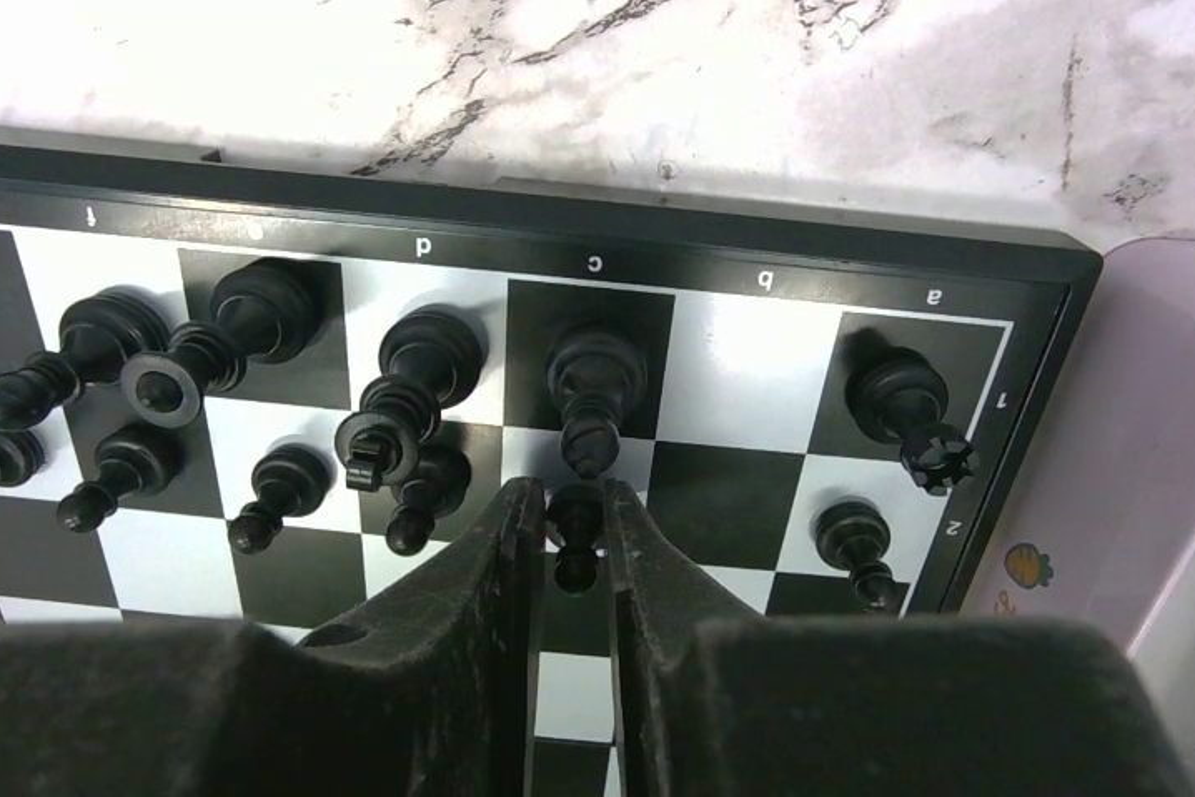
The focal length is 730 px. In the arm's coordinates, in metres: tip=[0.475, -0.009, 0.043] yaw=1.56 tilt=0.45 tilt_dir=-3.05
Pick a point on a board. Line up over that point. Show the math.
Board: at (743, 293)
Spot straight below the gripper: (572, 493)
Offset right in the picture ≈ 0.033 m
Offset up in the picture ≈ 0.041 m
Picture right, in the arm's axes = (cos(yaw), sin(yaw)) = (cos(1.56), sin(1.56)) = (0.011, 1.000)
Picture up, in the arm's axes = (-sin(yaw), cos(yaw)) = (-1.000, 0.011)
Move = offset right × picture right + offset up × picture up = 0.033 × (0.011, 1.000) + 0.041 × (-1.000, 0.011) = (-0.041, 0.033) m
Target = tip + move = (0.475, -0.009) + (-0.041, 0.033) = (0.434, 0.024) m
Length of the move = √((-0.041)² + 0.033²) = 0.053 m
Already lined up (within 0.02 m)? 0.053 ≥ 0.02, so no
